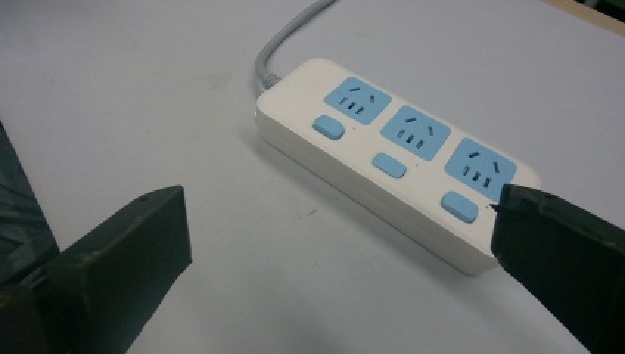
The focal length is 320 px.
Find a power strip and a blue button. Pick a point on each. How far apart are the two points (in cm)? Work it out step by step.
Power strip: at (422, 173), depth ≈ 17.7 cm
Blue button: at (456, 204), depth ≈ 16.5 cm
Gap in the image plane ≈ 2.1 cm
Depth gap = 17.7 - 16.5 = 1.2 cm
Total distance = √(gap in the image plane² + depth gap²) = √(2.1² + 1.2²) = 2.4 cm
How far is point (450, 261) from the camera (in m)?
0.18
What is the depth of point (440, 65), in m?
0.28
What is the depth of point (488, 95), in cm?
26.6
